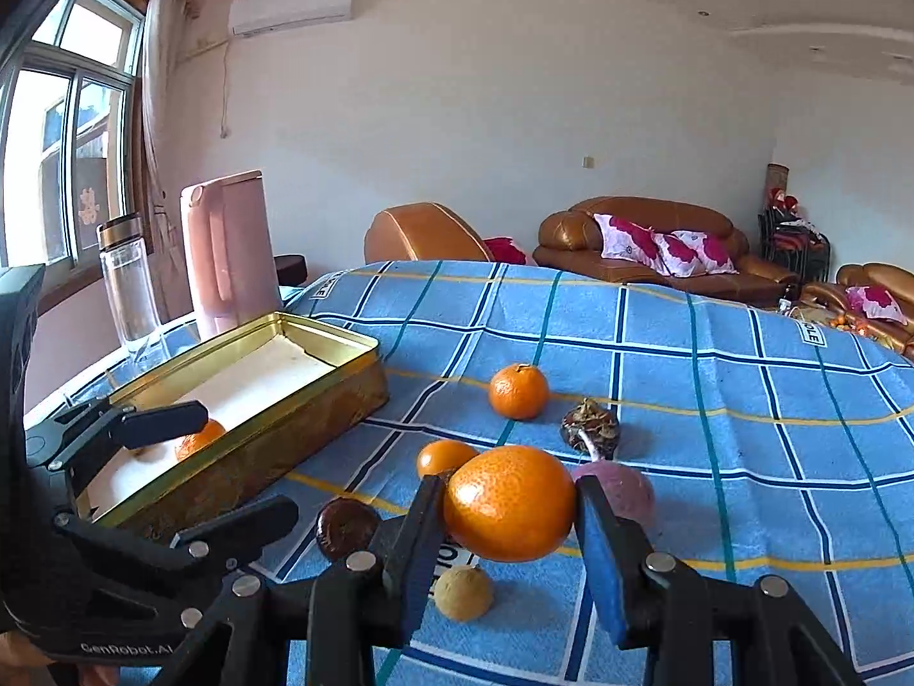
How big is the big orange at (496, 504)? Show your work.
Physical size ≈ 3.7 cm
Edge pixels: (445, 504), (575, 504)
Apparent size = 575 - 445 = 130 px
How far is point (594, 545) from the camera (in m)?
0.089
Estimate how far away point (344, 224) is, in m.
2.218
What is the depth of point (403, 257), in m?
1.348
